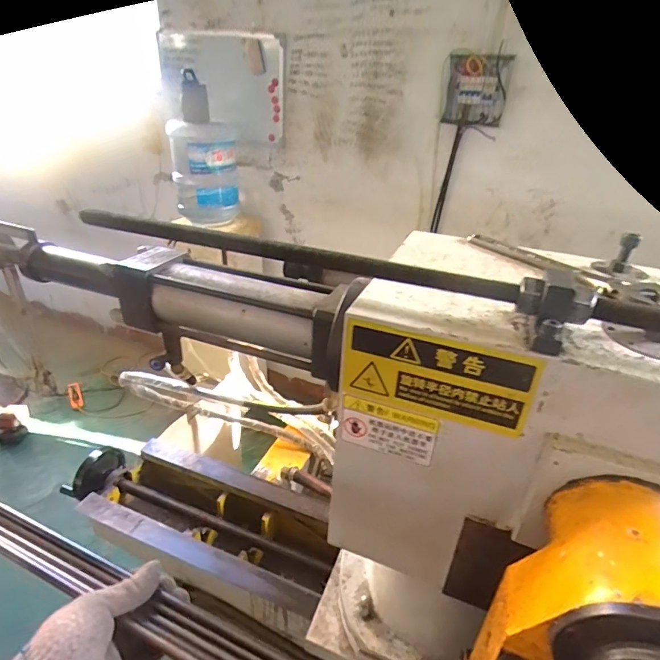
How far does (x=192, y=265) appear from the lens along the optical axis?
2.140 ft

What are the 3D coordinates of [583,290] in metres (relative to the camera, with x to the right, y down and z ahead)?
(0.235, -0.037, 0.400)

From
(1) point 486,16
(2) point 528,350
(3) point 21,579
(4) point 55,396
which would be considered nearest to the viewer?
(2) point 528,350

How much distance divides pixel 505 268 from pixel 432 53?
3.346 ft

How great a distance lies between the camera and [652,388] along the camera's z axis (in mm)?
377

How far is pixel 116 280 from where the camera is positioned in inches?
24.63

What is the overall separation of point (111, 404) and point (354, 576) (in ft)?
5.48

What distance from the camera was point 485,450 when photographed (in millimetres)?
477

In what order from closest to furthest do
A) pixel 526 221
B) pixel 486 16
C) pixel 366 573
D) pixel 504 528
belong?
1. pixel 504 528
2. pixel 366 573
3. pixel 486 16
4. pixel 526 221

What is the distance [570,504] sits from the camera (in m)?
0.41

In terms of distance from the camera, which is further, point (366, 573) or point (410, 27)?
point (410, 27)

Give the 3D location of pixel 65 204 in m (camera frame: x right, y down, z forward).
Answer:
(-1.249, -0.593, 2.035)

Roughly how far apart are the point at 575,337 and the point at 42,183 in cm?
231.3

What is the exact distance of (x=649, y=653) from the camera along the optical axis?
30.3 cm

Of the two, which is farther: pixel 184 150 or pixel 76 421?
pixel 76 421

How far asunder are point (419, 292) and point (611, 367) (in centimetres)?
20.0

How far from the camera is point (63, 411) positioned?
2.02m

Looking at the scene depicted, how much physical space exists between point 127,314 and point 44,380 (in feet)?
5.79

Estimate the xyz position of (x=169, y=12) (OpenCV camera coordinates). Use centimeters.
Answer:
(-35.1, -69.3, 93.9)

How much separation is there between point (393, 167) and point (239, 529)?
1.27m

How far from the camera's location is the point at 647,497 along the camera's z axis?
37.5cm

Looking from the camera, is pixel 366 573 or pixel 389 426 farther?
pixel 366 573

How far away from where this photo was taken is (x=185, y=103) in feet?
4.29
